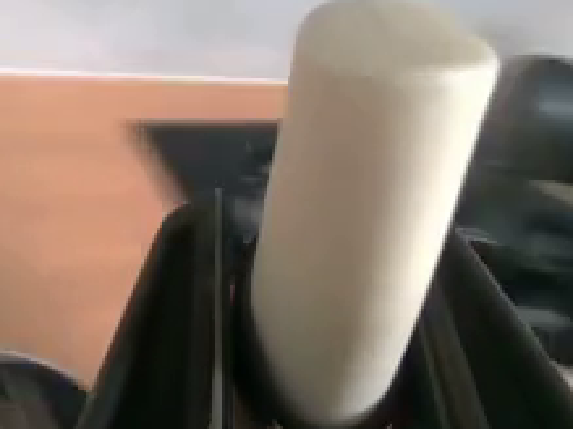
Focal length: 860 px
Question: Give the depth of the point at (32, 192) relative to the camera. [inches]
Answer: 31.2 in

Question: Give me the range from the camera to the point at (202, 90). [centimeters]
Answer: 103.3 cm

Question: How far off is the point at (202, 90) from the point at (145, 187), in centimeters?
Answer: 19.4 cm

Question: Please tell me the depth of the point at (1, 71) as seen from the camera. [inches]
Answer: 34.5 in

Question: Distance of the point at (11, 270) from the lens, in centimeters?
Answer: 71.6 cm

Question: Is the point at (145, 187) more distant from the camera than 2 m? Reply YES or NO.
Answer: NO

